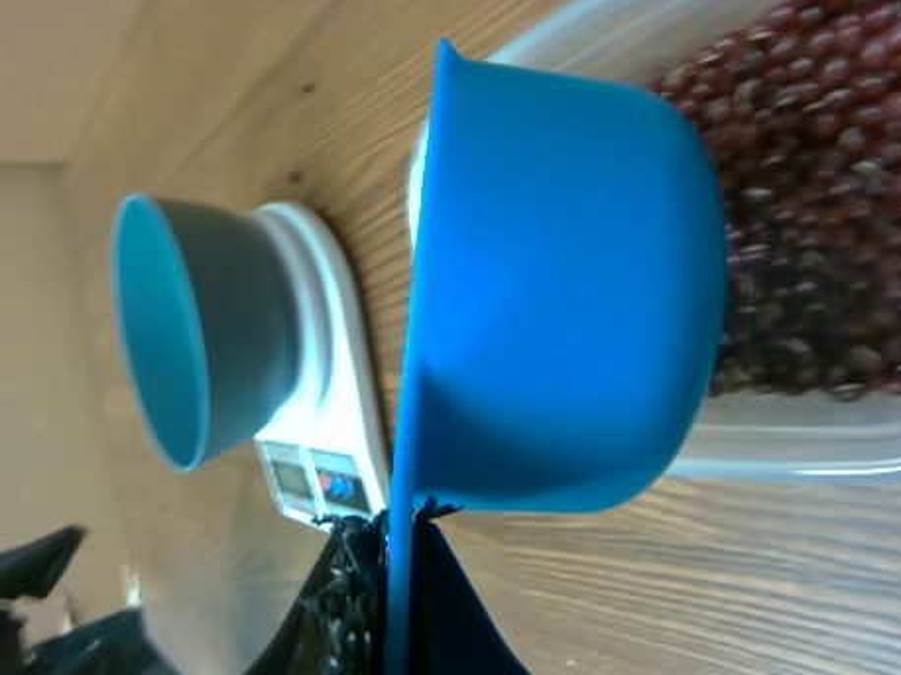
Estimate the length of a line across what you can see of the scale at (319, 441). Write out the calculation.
Actual size ≈ 20.3 cm
Edges: (286, 203), (330, 515)
Size in pixels = √((330 - 286)² + (515 - 203)²) = 315 px
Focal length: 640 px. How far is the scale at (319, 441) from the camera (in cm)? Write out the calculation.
Depth = focal length · actual size / size in pixels = 640 · 20.3 / 315 = 41.2 cm
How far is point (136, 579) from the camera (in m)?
1.07
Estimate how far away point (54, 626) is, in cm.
103.6
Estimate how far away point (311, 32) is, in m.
0.38
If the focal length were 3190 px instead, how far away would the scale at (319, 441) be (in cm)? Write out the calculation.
Depth = focal length · actual size / size in pixels = 3190 · 20.3 / 315 = 205.6 cm
